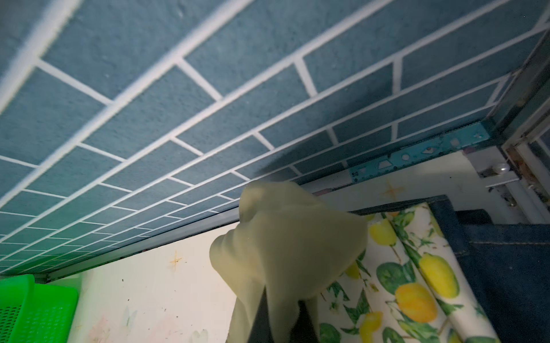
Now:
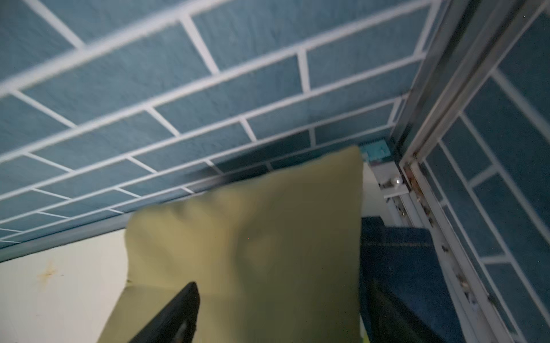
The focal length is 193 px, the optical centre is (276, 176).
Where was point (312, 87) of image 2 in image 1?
[403, 88]
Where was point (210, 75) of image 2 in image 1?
[308, 98]
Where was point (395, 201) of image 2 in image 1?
[500, 189]
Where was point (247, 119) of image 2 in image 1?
[333, 127]
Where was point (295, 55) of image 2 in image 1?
[390, 64]
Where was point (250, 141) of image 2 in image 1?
[332, 145]
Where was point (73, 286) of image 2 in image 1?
[194, 271]
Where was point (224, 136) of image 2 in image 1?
[310, 144]
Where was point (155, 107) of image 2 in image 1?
[259, 131]
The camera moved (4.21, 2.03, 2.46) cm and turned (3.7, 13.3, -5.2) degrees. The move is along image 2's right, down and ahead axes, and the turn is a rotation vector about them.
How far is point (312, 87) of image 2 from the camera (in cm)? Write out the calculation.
Same point in image 1: (403, 88)
Lens distortion: small, but non-square pixels can throw off triangulation
Depth: about 16.8 cm
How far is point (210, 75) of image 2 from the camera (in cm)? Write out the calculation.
Same point in image 1: (308, 98)
Lens distortion: small, but non-square pixels can throw off triangulation
Depth: about 14.1 cm
